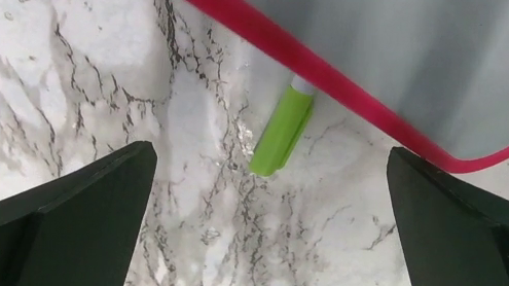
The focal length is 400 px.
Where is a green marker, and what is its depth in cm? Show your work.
Location: (283, 130)
Opposite edges: (261, 175), (307, 82)
Apparent span = √((307 − 261)² + (175 − 82)²) = 104 px
Real span ≈ 4.6 cm
Depth = focal length × real span / apparent span = 400 × 4.6 / 104 = 17.7 cm
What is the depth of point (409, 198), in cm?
12.3
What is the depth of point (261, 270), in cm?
20.8
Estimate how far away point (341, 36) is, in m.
0.158
